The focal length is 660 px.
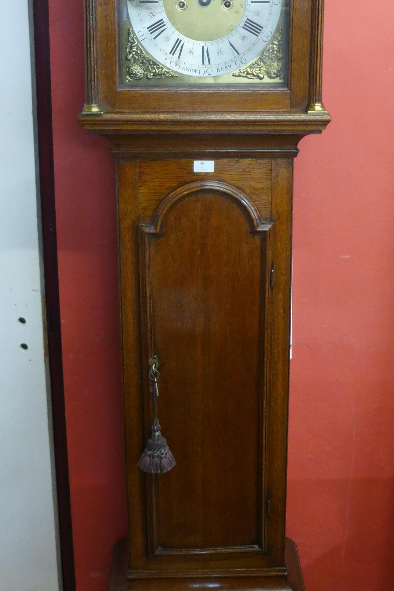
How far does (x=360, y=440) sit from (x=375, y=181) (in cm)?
69

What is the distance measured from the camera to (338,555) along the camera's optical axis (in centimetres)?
191

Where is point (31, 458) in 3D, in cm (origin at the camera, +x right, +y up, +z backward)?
(-45, -44, -188)

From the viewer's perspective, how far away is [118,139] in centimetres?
135

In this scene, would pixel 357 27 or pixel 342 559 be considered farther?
pixel 342 559

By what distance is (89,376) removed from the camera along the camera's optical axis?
176 cm

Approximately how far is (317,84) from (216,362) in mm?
645

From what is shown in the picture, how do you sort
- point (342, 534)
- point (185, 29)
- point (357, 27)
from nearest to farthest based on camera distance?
point (185, 29) < point (357, 27) < point (342, 534)

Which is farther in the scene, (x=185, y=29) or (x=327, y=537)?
(x=327, y=537)

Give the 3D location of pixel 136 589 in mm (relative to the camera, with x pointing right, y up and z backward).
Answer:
(-143, -680, -1665)

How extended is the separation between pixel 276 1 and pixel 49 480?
137 cm

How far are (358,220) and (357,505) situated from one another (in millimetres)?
776

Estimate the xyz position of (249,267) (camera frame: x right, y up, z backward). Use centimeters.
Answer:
(11, 6, -145)

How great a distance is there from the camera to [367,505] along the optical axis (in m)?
1.87

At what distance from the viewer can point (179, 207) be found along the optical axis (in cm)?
141

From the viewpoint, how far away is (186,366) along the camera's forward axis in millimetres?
1523

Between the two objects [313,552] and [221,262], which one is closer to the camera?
[221,262]

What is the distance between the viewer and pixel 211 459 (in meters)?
1.59

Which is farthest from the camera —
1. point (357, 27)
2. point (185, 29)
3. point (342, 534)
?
point (342, 534)

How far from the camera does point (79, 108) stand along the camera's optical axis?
1.57 m

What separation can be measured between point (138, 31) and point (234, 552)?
121 cm

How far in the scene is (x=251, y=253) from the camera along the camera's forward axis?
1.44 metres

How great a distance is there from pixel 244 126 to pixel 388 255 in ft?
1.95
